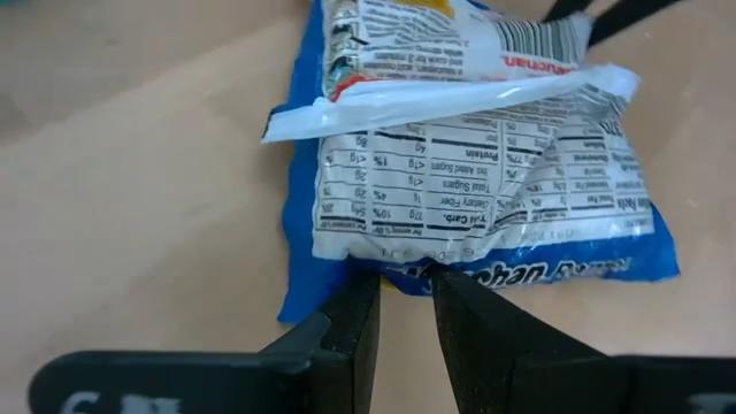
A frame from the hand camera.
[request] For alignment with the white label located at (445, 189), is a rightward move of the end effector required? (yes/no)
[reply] yes
